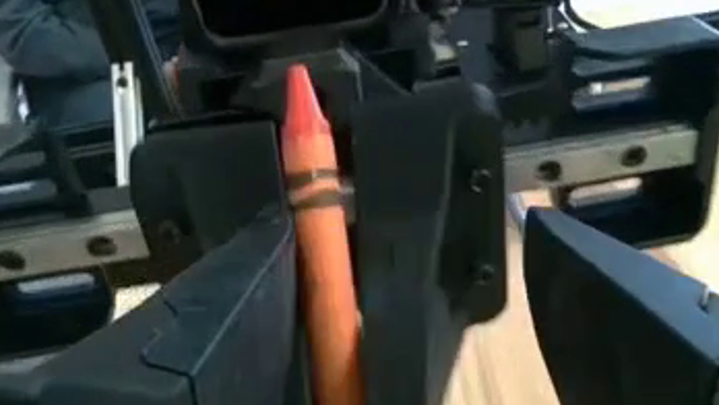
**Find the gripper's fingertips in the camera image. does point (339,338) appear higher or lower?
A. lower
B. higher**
A. lower

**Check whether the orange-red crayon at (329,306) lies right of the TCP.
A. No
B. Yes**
A. No

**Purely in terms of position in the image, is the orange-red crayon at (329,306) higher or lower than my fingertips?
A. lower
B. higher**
A. lower

